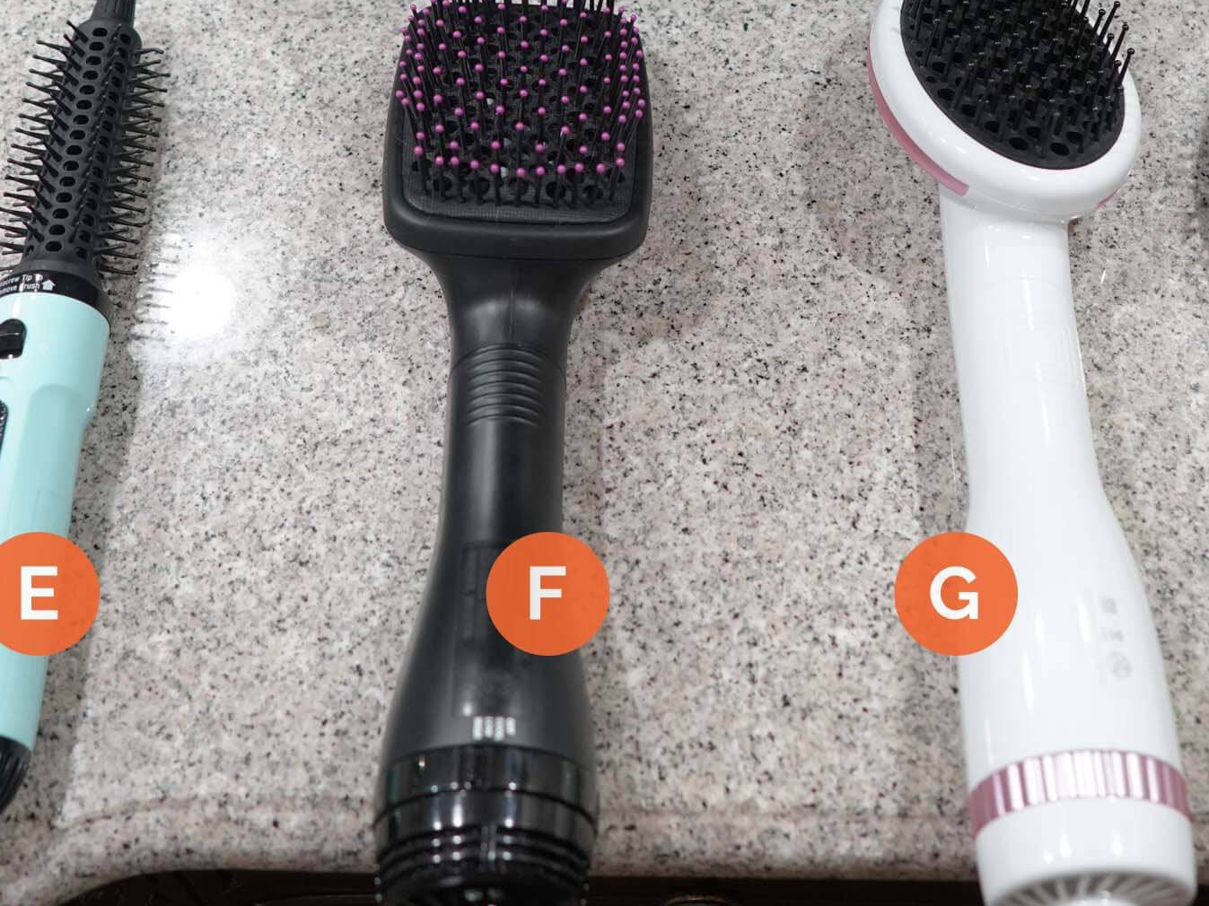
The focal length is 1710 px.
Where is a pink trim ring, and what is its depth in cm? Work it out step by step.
Position in the image: (1075, 783)
Opposite edges: (968, 792), (1183, 776)
Apparent size = sqrt((1183 - 968)^2 + (792 - 776)^2) = 216 px
Physical size: about 6.4 cm
Depth = focal length * physical size / apparent size = 1710 * 6.4 / 216 = 50.7 cm
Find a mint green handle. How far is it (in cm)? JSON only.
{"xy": [4, 512], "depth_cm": 56.9}
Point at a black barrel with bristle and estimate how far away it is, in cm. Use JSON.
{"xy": [81, 155], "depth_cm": 63.7}
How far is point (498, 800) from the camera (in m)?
0.50
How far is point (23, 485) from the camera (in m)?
0.57
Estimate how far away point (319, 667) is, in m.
0.58
